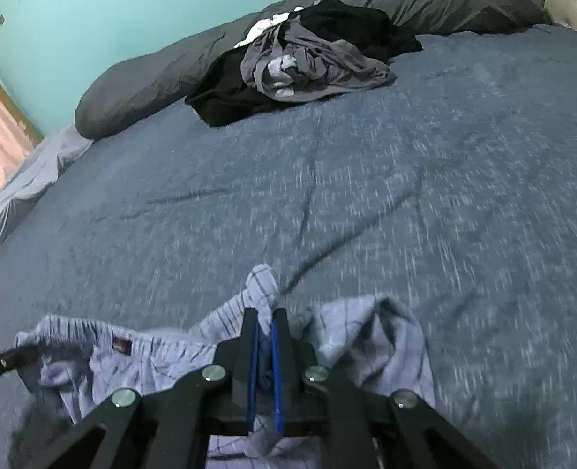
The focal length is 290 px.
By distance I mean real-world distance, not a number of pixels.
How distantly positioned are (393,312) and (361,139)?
0.246 m

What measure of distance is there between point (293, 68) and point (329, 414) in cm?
49.2

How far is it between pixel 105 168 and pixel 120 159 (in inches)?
2.80

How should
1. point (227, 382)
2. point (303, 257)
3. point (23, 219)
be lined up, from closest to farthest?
point (227, 382) < point (303, 257) < point (23, 219)

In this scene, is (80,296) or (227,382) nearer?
(227,382)

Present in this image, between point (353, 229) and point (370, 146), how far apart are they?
0.425ft

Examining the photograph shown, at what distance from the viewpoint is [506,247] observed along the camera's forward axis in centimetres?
17.3

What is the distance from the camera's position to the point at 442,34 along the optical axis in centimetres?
56.2

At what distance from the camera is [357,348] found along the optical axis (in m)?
0.138

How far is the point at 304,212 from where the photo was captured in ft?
0.887

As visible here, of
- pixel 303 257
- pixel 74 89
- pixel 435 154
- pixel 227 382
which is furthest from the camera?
pixel 74 89

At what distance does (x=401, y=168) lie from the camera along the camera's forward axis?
26.8 centimetres

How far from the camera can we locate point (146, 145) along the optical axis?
2.098 ft

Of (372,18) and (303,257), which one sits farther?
(372,18)

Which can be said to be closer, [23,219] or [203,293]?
[203,293]

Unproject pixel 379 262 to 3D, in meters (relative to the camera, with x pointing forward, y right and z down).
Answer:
(0.207, 0.068, 0.021)

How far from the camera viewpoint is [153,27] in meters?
0.900

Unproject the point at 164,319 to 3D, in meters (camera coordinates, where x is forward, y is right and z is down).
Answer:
(0.237, -0.112, 0.077)

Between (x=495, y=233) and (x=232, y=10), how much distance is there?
1139mm

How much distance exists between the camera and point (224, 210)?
316 mm

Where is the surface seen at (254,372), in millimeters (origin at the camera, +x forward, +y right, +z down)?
(82, -10, 43)

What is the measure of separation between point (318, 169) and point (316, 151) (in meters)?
0.041

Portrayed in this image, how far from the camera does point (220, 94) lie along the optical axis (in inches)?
19.69
